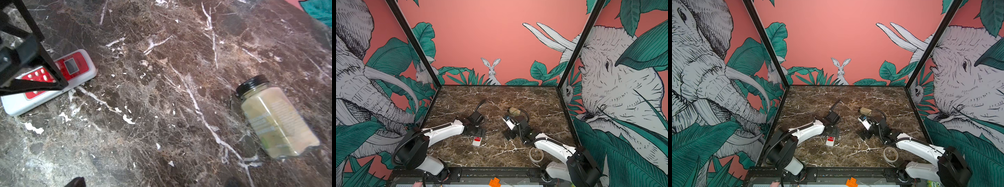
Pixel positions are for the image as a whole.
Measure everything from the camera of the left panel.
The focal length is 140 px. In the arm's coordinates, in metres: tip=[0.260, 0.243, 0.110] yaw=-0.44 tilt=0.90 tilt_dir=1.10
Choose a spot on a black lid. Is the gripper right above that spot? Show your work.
Black lid: pixel (252, 85)
Spot straight below the gripper: (149, 180)
Error right in the picture ~ 0.146 m
Error up in the picture ~ 0.114 m
Picture right, in the arm's axes = (cos(yaw), sin(yaw)) = (cos(-0.44), sin(-0.44)) = (0.905, -0.426)
Picture up, in the arm's axes = (-sin(yaw), cos(yaw)) = (0.426, 0.905)
Move = error right * picture right + error up * picture up = 0.146 * (0.905, -0.426) + 0.114 * (0.426, 0.905) = (0.181, 0.041) m
Goal = tip + move = (0.260, 0.243) + (0.181, 0.041) = (0.441, 0.284) m
Distance to move = sqrt(0.181**2 + 0.041**2) = 0.186 m
Lined up (within 0.02 m)? 0.186 >= 0.02, so no
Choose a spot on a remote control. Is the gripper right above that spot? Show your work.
Remote control: pixel (82, 73)
Spot straight below the gripper: (149, 180)
Error right in the picture ~ -0.107 m
Error up in the picture ~ 0.142 m
Picture right, in the arm's axes = (cos(yaw), sin(yaw)) = (cos(-0.44), sin(-0.44)) = (0.905, -0.426)
Picture up, in the arm's axes = (-sin(yaw), cos(yaw)) = (0.426, 0.905)
Move = error right * picture right + error up * picture up = -0.107 * (0.905, -0.426) + 0.142 * (0.426, 0.905) = (-0.036, 0.174) m
Goal = tip + move = (0.260, 0.243) + (-0.036, 0.174) = (0.224, 0.417) m
Distance to move = sqrt((-0.036)**2 + 0.174**2) = 0.178 m
Lined up (within 0.02 m)? 0.178 >= 0.02, so no
